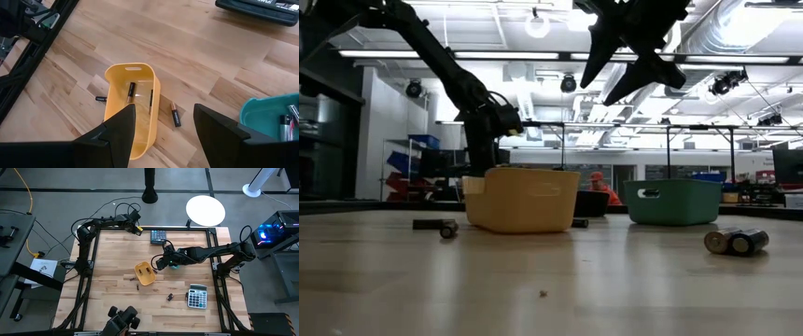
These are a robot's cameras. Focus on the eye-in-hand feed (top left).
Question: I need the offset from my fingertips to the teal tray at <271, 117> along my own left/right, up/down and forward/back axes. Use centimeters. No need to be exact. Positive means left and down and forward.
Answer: -16, 7, 9

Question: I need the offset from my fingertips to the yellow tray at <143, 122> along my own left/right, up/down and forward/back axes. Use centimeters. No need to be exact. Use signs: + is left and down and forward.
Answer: 3, 12, 16

